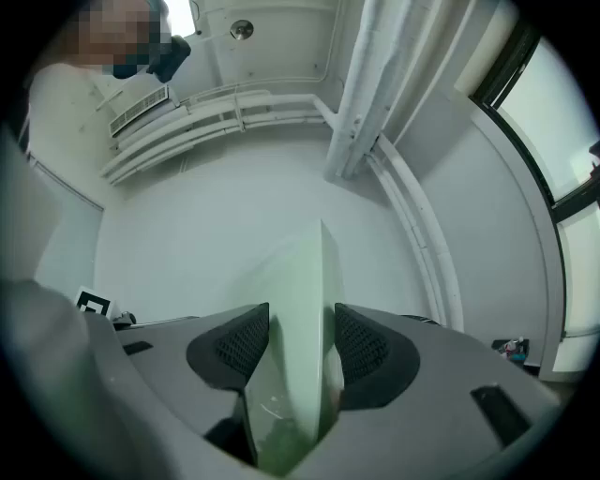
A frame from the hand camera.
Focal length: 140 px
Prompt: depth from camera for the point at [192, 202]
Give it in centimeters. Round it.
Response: 115 cm

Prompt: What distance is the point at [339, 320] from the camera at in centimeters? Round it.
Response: 9 cm

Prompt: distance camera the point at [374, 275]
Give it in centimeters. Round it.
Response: 104 cm

